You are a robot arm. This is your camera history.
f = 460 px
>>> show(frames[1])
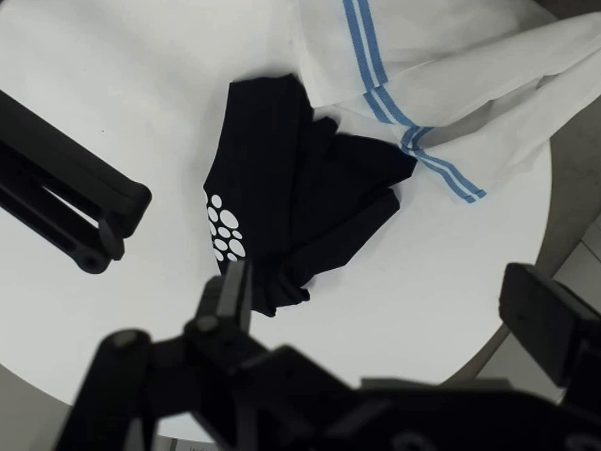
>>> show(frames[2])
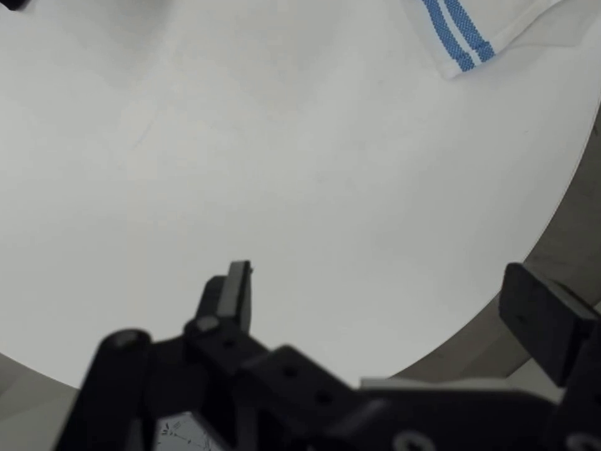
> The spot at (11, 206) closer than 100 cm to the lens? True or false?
True
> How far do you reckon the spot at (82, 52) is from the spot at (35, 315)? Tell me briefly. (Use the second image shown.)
It's about 38.5 cm.
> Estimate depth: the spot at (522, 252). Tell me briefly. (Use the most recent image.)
Somewhere near 43.5 cm.
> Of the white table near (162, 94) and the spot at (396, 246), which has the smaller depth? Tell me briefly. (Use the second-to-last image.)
The white table near (162, 94) is nearer.
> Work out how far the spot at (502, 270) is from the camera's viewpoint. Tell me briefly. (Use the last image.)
Around 44.9 cm.
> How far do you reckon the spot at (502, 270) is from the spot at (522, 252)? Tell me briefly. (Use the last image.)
The distance is about 2.6 cm.
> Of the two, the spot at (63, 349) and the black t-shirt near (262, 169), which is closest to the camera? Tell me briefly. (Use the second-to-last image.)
The black t-shirt near (262, 169) sits closer.
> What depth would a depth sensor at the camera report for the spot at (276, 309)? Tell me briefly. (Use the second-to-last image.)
I'd say 69.2 cm.
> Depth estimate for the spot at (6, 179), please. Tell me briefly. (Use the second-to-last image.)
Looks like 33.3 cm.
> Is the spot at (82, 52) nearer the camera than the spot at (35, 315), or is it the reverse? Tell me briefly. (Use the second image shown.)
the spot at (82, 52)
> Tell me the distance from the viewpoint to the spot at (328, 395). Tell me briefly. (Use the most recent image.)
I'd say 8.7 cm.
